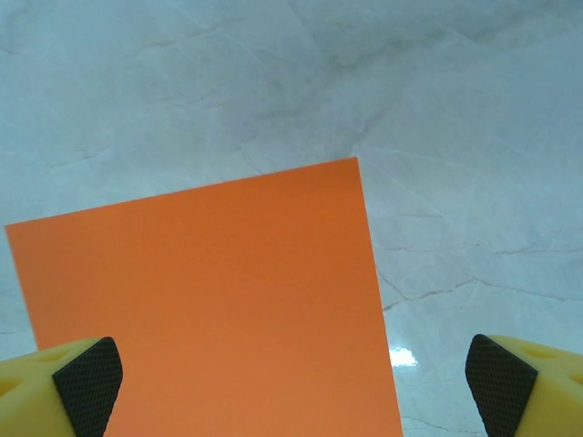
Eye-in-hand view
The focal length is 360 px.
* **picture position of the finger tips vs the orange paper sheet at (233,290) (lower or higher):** lower
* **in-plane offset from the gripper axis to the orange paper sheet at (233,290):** 3.0 centimetres left, 4.6 centimetres down
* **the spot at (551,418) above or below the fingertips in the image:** below
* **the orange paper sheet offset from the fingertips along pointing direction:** 8.7 centimetres
